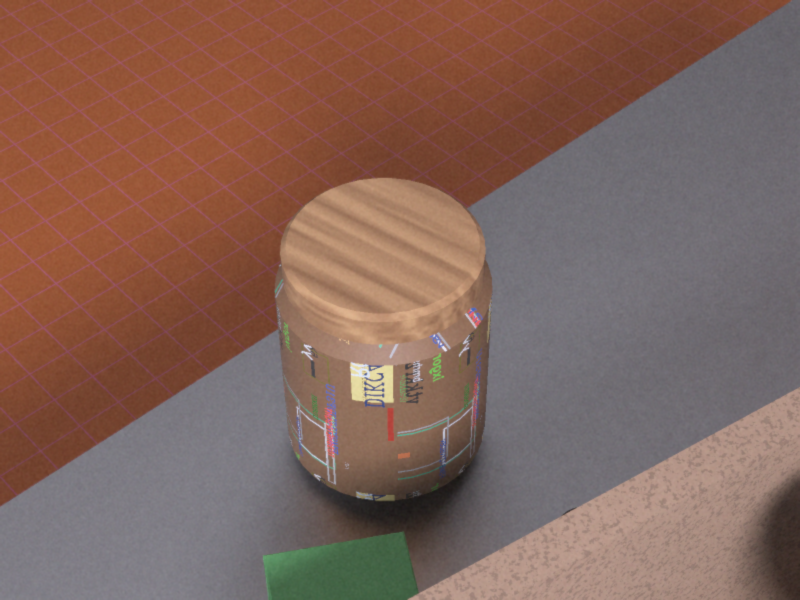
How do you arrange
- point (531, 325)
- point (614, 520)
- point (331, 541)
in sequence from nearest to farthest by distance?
1. point (614, 520)
2. point (331, 541)
3. point (531, 325)

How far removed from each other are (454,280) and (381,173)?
115.2 cm

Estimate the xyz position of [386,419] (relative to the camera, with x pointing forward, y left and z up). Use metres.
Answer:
(0.519, 0.005, -0.041)

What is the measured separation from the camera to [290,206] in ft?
5.269

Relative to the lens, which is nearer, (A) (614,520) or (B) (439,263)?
(A) (614,520)

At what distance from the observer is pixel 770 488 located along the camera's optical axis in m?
0.441

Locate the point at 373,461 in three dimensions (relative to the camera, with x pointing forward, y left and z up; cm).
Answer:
(53.7, 0.9, -5.8)

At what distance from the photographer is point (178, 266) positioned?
154.4cm

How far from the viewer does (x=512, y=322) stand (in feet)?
2.044

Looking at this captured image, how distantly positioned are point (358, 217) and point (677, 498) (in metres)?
0.163

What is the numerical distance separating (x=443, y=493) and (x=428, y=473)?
0.019 meters

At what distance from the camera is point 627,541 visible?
410 mm

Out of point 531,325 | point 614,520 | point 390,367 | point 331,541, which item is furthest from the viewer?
point 531,325

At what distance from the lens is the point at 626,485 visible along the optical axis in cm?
41.7

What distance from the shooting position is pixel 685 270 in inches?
25.33

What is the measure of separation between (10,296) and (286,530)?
103.0cm

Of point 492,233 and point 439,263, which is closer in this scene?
point 439,263

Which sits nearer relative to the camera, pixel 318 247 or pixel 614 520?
pixel 614 520

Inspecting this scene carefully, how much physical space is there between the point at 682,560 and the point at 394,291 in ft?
0.421

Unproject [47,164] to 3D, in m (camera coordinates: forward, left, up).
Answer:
(1.655, 0.390, 0.150)

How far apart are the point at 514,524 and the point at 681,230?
177mm

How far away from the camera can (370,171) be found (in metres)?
1.644

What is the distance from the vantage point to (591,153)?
69.7cm
